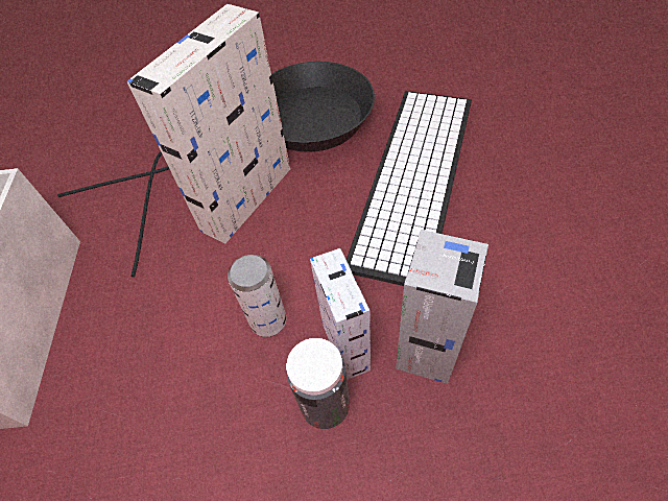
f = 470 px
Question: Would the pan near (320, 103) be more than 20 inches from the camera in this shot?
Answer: Yes.

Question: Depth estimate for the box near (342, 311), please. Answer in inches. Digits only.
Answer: 19.3

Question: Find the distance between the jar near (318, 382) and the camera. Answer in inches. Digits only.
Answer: 18.9

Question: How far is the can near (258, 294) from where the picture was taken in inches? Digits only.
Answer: 22.5

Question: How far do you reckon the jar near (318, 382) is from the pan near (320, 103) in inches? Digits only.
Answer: 24.9

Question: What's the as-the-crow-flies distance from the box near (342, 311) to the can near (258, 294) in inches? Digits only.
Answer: 5.1

